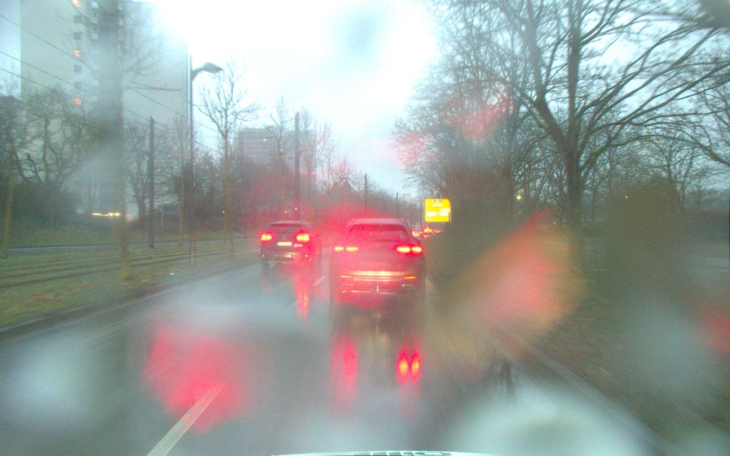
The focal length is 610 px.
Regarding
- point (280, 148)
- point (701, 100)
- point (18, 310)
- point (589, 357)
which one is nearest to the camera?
point (589, 357)

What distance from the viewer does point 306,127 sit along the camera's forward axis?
4440 centimetres

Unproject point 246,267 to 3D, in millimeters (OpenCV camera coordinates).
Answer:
(-4186, 1403, 20732)

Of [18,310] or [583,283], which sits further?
[583,283]

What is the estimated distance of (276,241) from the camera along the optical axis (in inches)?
808

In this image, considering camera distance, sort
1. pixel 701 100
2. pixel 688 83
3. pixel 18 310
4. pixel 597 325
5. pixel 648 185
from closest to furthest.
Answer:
pixel 597 325 → pixel 18 310 → pixel 688 83 → pixel 701 100 → pixel 648 185

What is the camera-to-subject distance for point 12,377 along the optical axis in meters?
6.09

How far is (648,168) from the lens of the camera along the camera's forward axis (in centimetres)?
4752

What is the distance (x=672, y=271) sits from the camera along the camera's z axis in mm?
17436

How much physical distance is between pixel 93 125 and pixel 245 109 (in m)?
15.2

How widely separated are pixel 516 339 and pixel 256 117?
1916cm

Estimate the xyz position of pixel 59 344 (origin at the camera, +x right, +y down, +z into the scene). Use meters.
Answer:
(-3.94, 1.45, 7.77)

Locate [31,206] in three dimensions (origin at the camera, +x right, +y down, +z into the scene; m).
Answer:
(-27.07, -1.33, 49.00)

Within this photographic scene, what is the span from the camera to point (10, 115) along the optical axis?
25704 mm

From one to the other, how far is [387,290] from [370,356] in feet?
3.66

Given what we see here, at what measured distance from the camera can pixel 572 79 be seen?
17138 mm

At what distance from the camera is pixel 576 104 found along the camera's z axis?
17.0 metres

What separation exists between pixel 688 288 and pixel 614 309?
3.66 m

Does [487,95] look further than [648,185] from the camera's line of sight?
No

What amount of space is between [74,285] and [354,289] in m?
7.10

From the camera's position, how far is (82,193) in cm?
5638

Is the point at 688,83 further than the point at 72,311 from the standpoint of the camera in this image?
Yes

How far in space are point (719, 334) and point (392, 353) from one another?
506 centimetres
